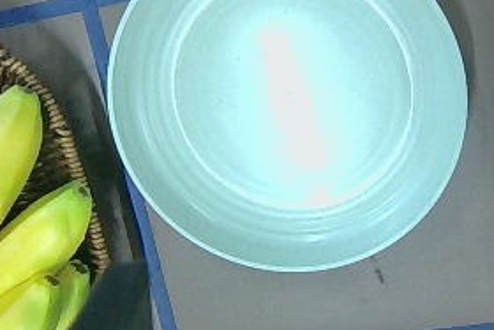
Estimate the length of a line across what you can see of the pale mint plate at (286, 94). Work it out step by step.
Real size ≈ 19.5 cm
Opposite edges: (108, 95), (466, 95)
Size in the image = 466 − 108 = 358 px
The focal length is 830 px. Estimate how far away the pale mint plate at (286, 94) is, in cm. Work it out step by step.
Distance from the camera = focal length × real size ÷ size in the image = 830 × 19.5 ÷ 358 = 45.2 cm
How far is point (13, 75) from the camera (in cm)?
44.3
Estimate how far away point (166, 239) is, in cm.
49.9
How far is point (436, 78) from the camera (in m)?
0.440
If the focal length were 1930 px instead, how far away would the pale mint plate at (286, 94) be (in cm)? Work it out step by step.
Distance from the camera = focal length × real size ÷ size in the image = 1930 × 19.5 ÷ 358 = 105.1 cm
